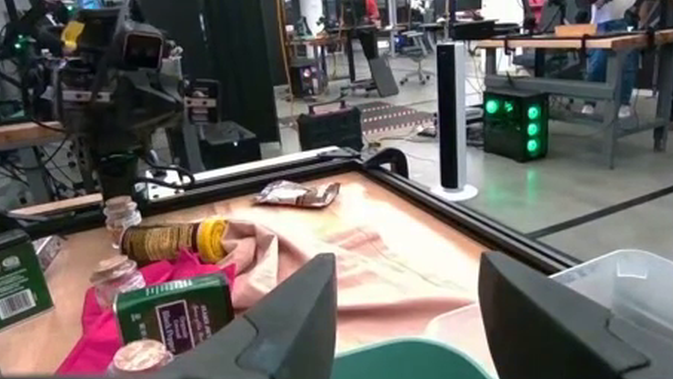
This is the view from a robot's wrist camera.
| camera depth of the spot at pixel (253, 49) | 2499 millimeters |
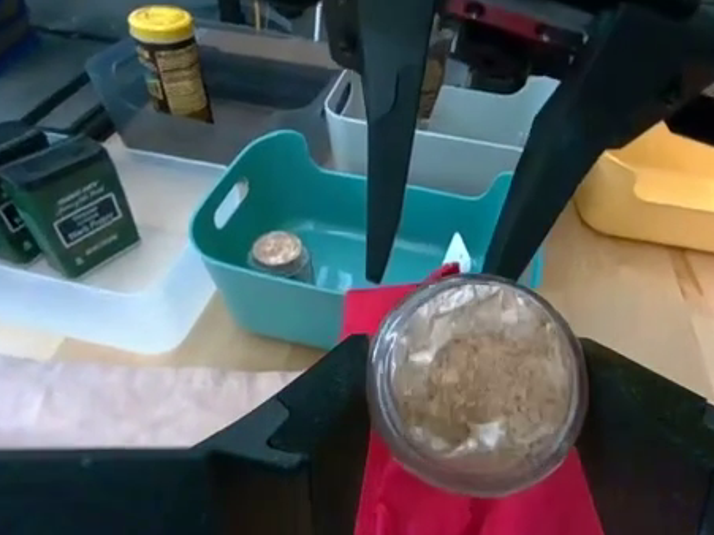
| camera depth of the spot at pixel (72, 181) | 345 millimeters |
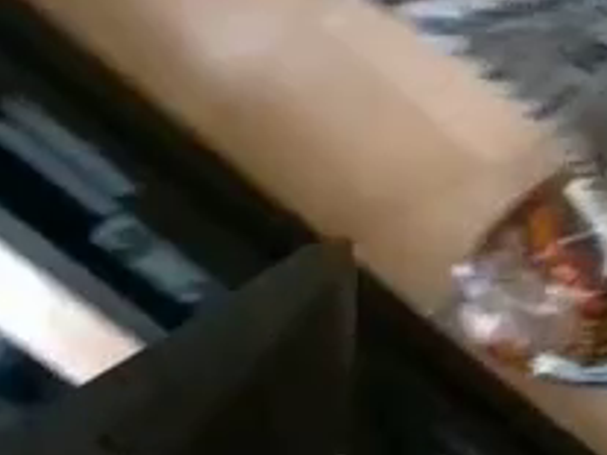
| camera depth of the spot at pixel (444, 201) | 215 millimeters |
